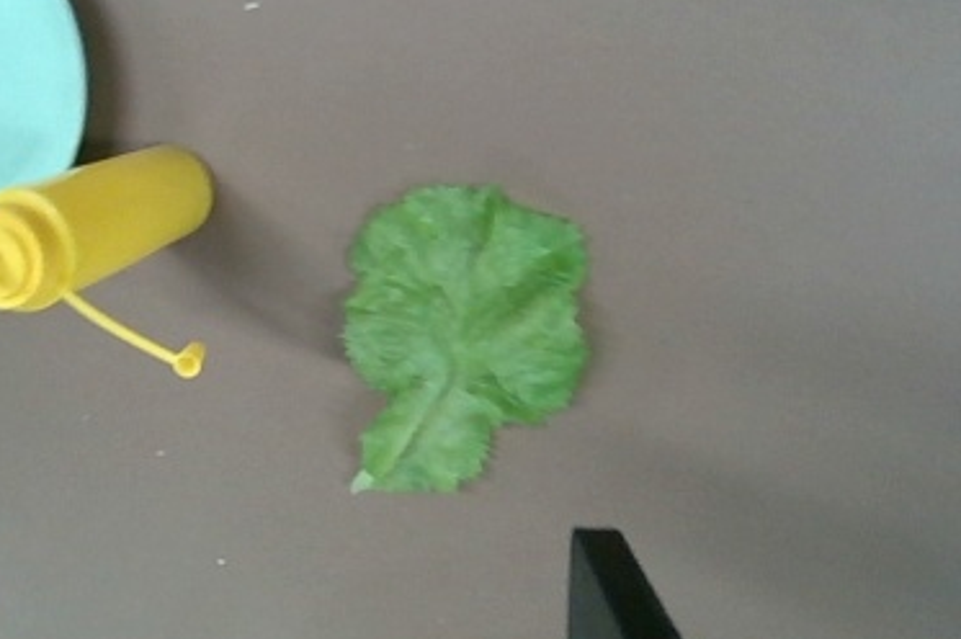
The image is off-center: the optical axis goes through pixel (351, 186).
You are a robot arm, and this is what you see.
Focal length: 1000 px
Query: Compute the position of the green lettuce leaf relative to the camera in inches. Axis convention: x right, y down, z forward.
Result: 2.1, 2.7, 18.4
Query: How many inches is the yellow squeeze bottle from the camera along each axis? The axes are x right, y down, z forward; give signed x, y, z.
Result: -4.1, 0.6, 14.8
